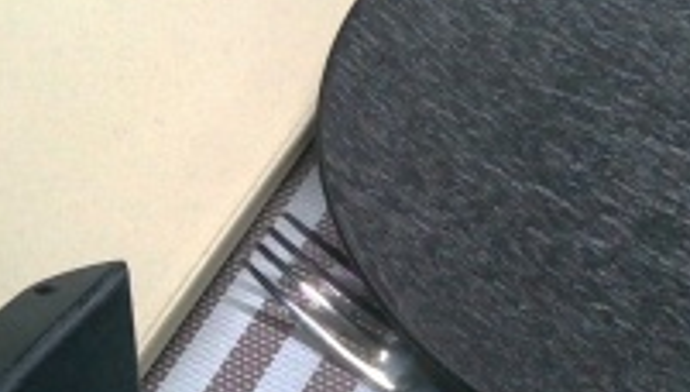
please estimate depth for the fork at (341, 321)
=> The camera is 19.2cm from the fork at (341, 321).
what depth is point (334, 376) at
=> It's 18.5cm away.
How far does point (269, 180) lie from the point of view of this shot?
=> Somewhere near 21.3cm.
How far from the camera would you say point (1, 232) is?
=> 22.9cm or so.
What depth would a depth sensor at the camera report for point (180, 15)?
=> Estimated at 27.3cm.
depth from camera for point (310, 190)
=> 21.9cm or so.
